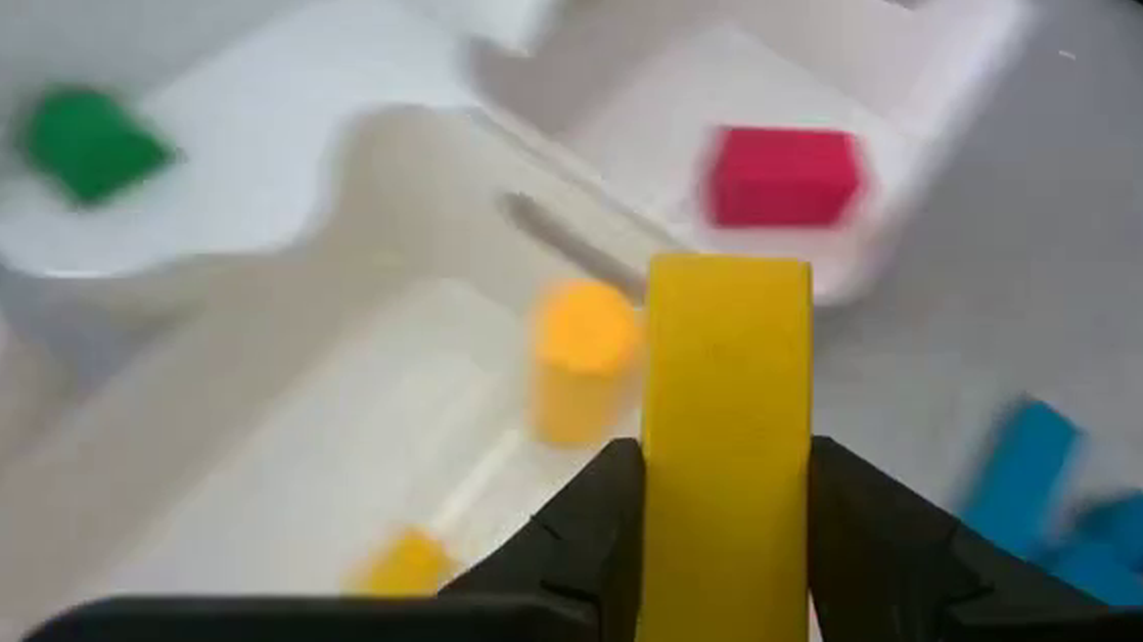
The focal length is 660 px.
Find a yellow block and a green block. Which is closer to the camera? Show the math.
Yellow block: at (726, 399), depth: about 9.6 cm
Green block: at (86, 144), depth: about 23.3 cm
Compare the depths: 9.6 < 23.3
Answer: yellow block
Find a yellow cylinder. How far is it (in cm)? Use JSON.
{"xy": [585, 317], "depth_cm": 18.4}
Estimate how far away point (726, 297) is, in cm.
9.9
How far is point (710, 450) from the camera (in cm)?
9.5
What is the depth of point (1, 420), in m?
0.144
